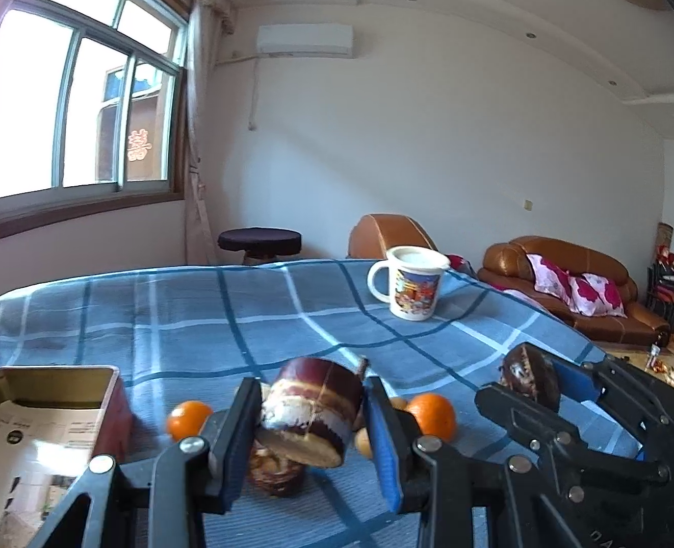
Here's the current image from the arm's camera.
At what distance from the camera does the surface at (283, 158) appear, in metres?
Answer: 2.388 m
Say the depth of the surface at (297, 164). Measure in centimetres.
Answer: 240.3 cm
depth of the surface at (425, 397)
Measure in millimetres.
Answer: 224 mm
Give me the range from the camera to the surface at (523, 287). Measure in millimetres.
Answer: 1996 mm
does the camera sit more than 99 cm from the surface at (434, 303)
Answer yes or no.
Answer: No
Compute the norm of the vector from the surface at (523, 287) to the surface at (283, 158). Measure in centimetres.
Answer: 209.3 cm
